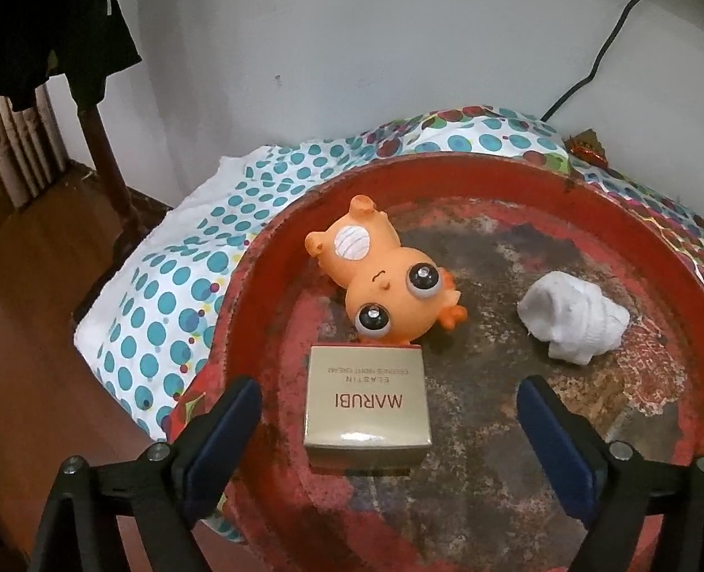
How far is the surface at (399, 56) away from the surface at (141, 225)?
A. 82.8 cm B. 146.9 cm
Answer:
A
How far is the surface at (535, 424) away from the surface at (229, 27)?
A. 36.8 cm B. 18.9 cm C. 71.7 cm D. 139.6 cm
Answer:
C
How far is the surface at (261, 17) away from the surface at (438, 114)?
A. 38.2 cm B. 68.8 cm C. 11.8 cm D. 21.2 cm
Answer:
A
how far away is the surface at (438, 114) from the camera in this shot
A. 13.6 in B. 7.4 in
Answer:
A
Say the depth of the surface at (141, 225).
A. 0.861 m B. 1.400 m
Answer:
A
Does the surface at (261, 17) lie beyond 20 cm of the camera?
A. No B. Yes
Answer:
B
